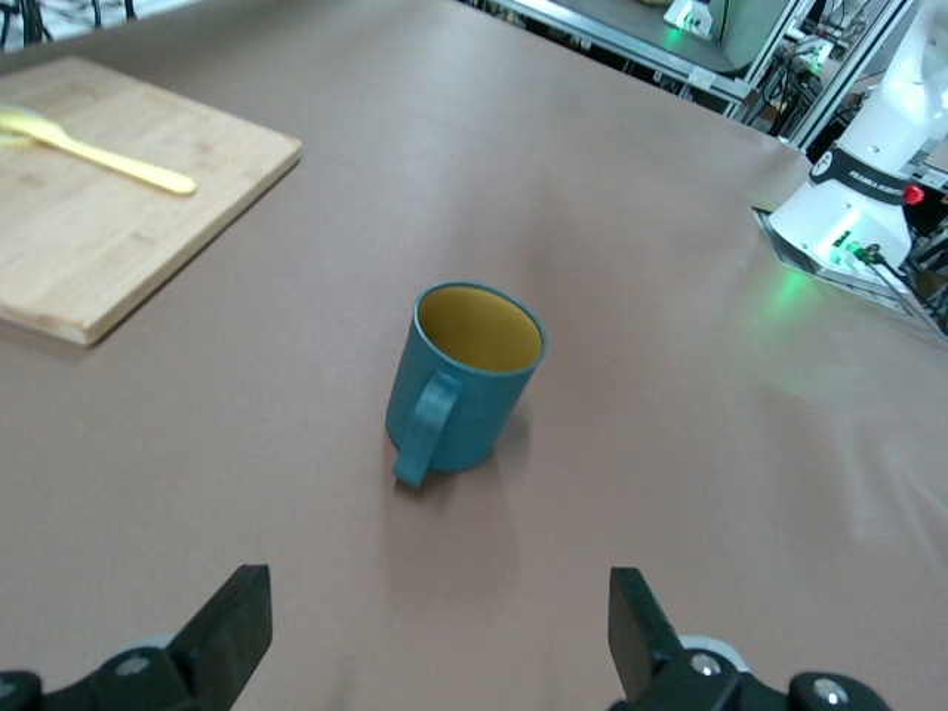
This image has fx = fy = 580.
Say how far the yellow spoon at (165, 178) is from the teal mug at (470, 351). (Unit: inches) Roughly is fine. 12 inches
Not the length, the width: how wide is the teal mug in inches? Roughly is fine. 3 inches
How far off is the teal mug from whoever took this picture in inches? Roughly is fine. 15 inches
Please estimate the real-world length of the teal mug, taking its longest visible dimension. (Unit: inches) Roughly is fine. 5 inches
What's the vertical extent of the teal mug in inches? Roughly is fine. 4 inches
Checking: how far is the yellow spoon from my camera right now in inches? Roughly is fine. 18 inches
